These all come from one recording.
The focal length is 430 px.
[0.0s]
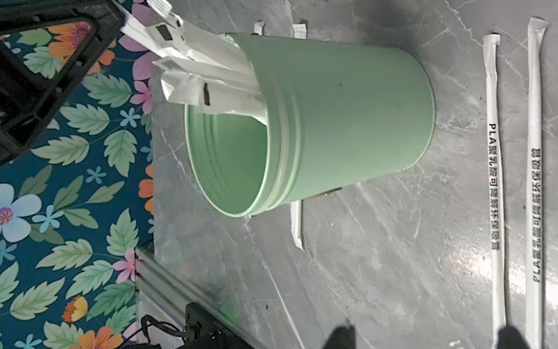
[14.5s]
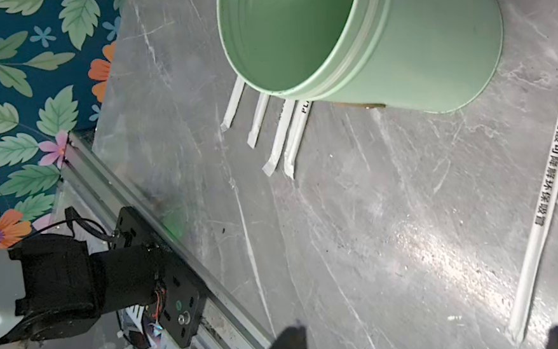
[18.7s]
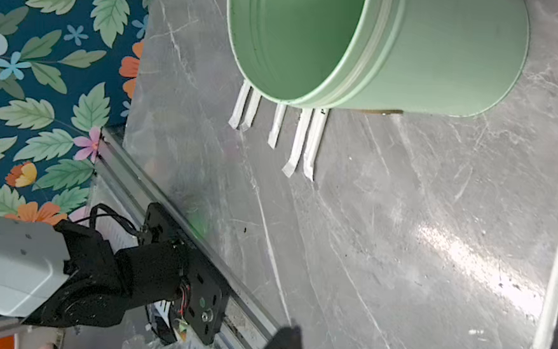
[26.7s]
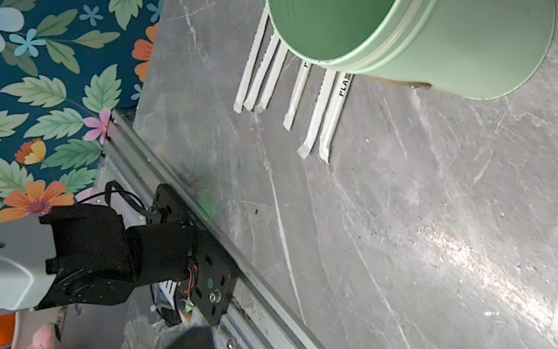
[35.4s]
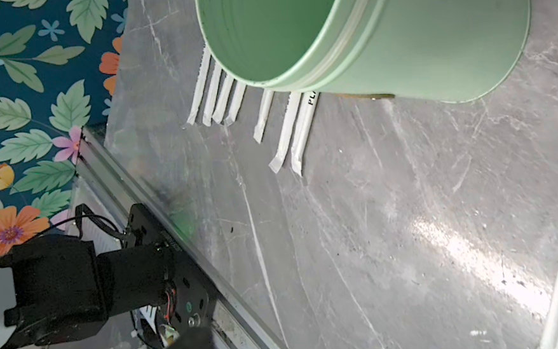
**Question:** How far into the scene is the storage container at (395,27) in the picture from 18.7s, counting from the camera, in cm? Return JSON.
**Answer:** {"answer_cm": 16.6}

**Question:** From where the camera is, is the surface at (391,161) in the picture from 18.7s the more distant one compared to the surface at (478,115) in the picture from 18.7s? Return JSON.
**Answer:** {"answer": true}

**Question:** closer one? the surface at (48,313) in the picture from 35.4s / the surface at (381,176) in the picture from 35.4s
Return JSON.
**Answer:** {"answer": "surface at (381,176) in the picture from 35.4s"}

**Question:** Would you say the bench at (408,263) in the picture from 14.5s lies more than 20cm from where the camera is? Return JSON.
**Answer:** {"answer": true}

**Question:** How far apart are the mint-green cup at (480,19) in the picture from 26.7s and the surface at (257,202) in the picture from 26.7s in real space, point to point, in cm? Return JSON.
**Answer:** {"answer_cm": 35.2}

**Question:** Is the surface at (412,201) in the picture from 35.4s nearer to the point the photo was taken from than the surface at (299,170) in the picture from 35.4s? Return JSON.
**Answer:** {"answer": true}

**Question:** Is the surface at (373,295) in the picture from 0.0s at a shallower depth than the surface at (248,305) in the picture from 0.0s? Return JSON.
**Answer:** {"answer": true}

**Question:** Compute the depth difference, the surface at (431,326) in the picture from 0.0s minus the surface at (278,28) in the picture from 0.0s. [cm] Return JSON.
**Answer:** {"answer_cm": -12.3}

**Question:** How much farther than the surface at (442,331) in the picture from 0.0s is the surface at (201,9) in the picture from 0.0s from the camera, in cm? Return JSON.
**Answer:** {"answer_cm": 27.3}

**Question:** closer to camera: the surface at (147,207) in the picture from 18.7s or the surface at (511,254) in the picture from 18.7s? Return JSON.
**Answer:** {"answer": "surface at (511,254) in the picture from 18.7s"}

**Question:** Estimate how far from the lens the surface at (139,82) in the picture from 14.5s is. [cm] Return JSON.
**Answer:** {"answer_cm": 66.2}

